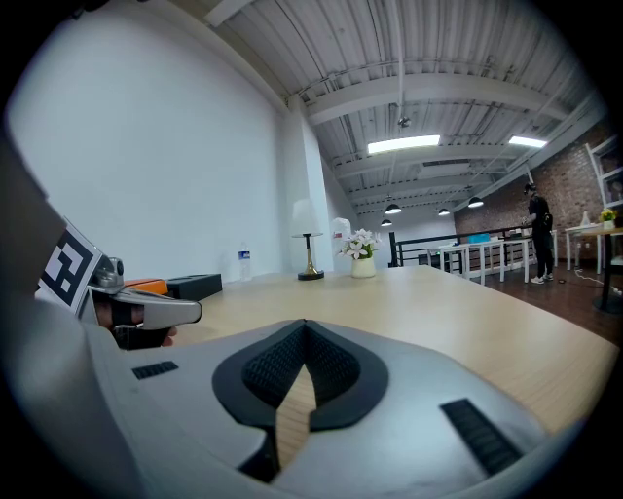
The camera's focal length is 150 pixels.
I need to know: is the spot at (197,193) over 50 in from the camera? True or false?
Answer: false
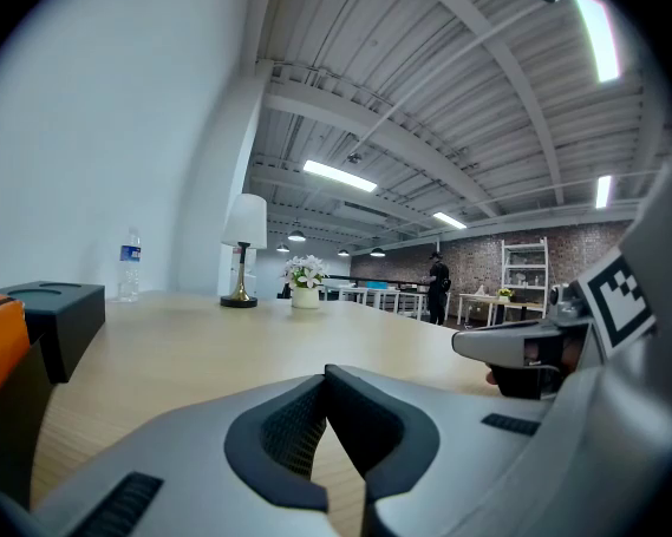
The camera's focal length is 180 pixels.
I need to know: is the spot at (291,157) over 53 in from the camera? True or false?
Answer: true
